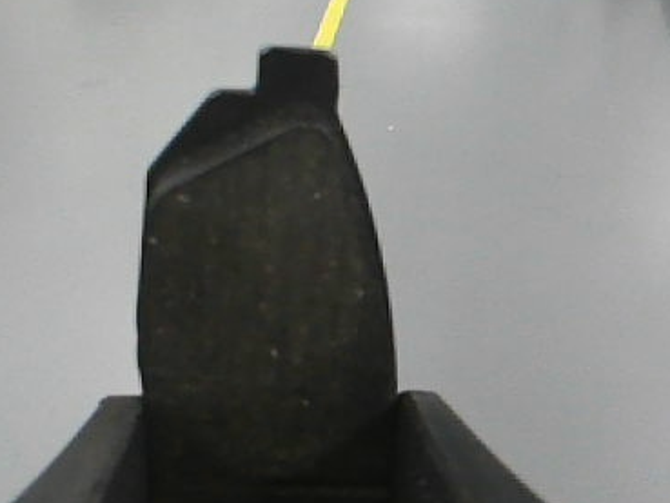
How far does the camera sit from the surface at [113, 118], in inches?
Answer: ~90.3 in
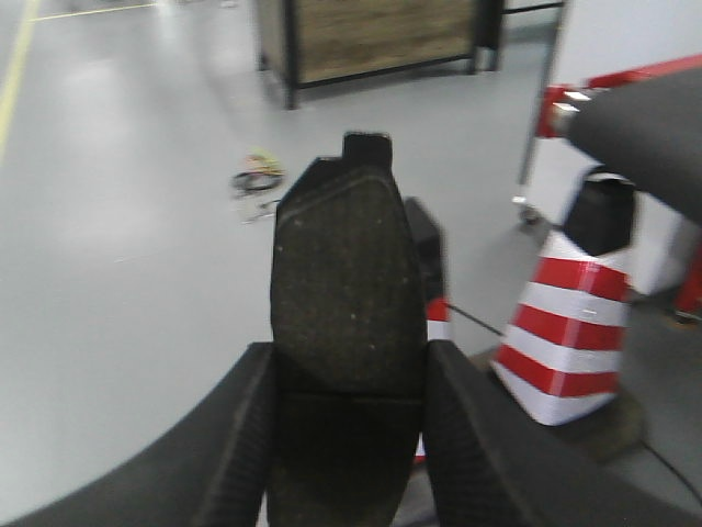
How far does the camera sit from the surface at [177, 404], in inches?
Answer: ~48.0 in
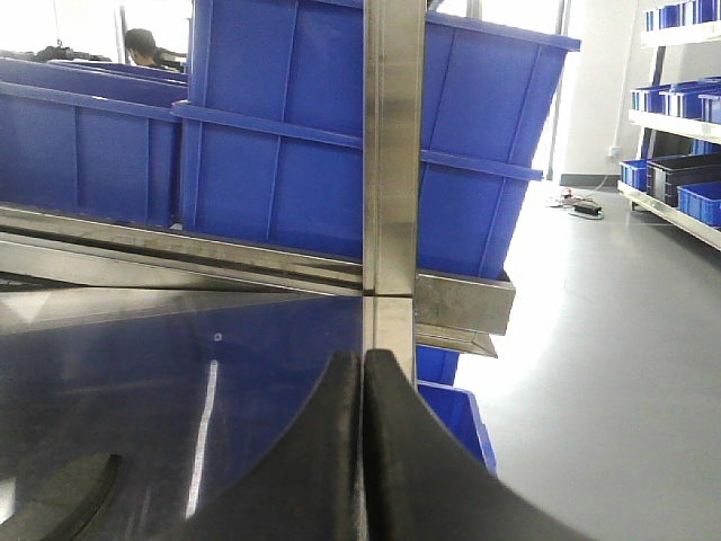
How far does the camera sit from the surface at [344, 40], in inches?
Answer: ~26.7 in
